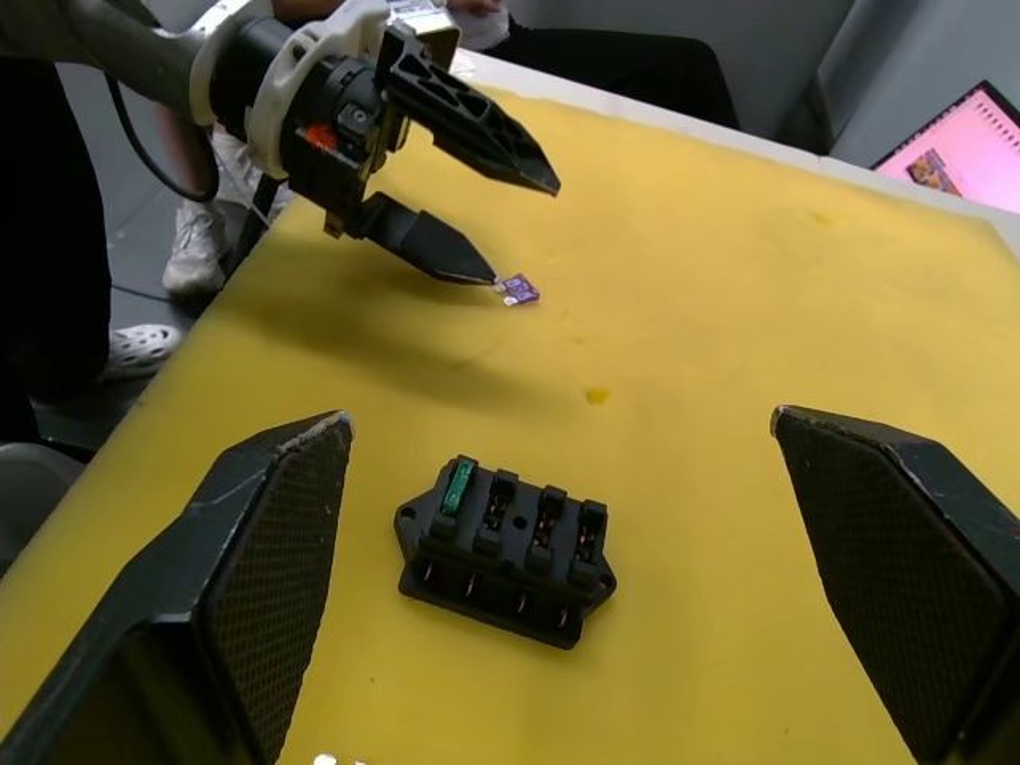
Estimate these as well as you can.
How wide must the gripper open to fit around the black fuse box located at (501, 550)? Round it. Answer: The real width of the black fuse box located at (501, 550) is roughly 5 centimetres.
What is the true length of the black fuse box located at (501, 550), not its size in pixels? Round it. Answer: Along its longest axis, the black fuse box located at (501, 550) measures 8 centimetres.
